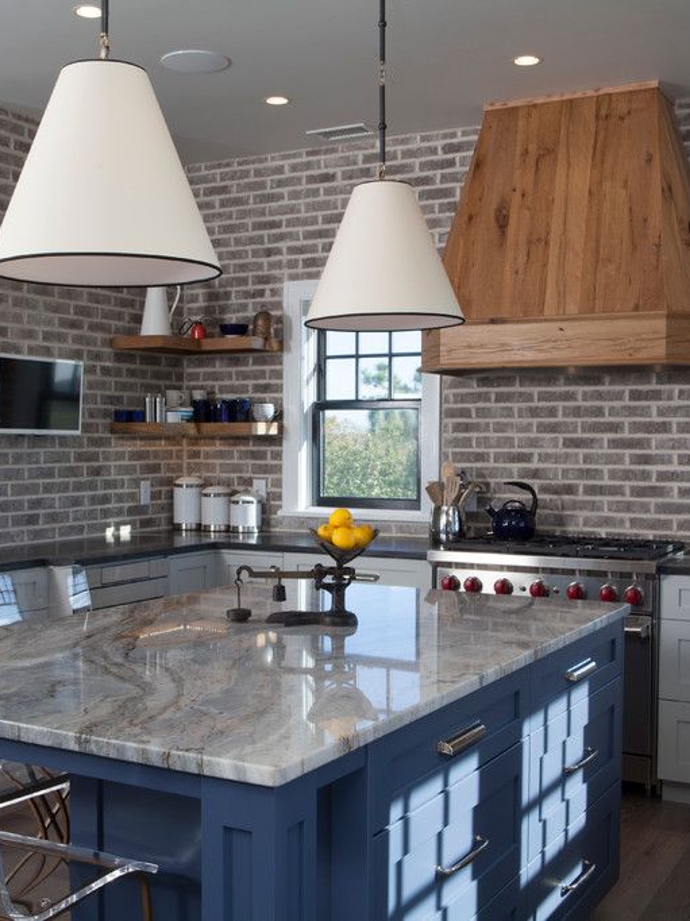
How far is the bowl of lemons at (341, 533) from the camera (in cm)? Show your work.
Endpoints: (334, 563), (374, 525)
True size: about 14.4 cm
Size in the image = sqrt((374 - 334)^2 + (563 - 525)^2) = 55 px
Focal length: about 1150 px
Depth = focal length * true size / size in the image = 1150 * 14.4 / 55 = 301.1 cm
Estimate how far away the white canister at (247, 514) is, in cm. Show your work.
Endpoints: (245, 490), (245, 533)
True size: about 22.7 cm
Size in the image = 533 - 490 = 43 px
Depth = focal length * true size / size in the image = 1150 * 22.7 / 43 = 607.1 cm
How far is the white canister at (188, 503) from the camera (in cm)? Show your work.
Endpoints: (188, 475), (185, 531)
True size: about 30.1 cm
Size in the image = sqrt((188 - 185)^2 + (531 - 475)^2) = 56 px
Depth = focal length * true size / size in the image = 1150 * 30.1 / 56 = 618.1 cm
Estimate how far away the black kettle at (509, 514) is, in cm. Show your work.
Endpoints: (512, 480), (512, 541)
True size: about 26.9 cm
Size in the image = 541 - 480 = 61 px
Depth = focal length * true size / size in the image = 1150 * 26.9 / 61 = 507.1 cm
